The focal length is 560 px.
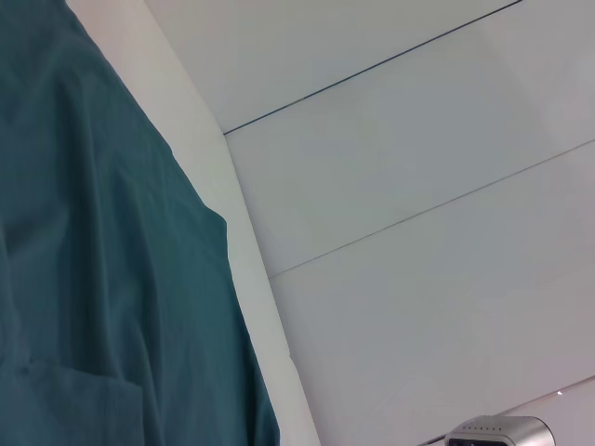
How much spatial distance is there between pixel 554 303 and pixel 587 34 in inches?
23.61

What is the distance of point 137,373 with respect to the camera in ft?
1.179

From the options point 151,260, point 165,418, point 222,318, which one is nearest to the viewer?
point 165,418

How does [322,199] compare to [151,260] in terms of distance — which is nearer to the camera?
[151,260]

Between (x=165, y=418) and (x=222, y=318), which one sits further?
(x=222, y=318)

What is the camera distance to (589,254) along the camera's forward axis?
95.1cm

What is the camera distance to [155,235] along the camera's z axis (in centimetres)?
52.9

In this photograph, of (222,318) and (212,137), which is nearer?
(222,318)

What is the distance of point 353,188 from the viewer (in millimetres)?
1146

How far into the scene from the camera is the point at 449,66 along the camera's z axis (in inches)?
47.96

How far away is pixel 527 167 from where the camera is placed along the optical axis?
3.489 ft

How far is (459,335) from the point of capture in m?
0.947

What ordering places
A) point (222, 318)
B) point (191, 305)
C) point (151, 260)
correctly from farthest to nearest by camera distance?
point (222, 318)
point (191, 305)
point (151, 260)

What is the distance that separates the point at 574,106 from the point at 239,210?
67.3cm

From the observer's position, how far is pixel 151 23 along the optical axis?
38.46 inches

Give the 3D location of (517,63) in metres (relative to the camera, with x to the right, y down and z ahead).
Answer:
(0.464, -0.337, 1.177)

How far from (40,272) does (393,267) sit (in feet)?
2.618

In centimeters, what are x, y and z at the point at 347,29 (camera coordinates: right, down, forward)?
(11.4, -40.7, 117.1)

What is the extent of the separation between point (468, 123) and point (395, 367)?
20.32 inches

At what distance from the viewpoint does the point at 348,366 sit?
974 mm

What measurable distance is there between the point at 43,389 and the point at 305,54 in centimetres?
103.6

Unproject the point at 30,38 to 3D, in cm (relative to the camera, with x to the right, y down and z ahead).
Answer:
(-19.8, -14.3, 43.3)

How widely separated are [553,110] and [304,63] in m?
0.504
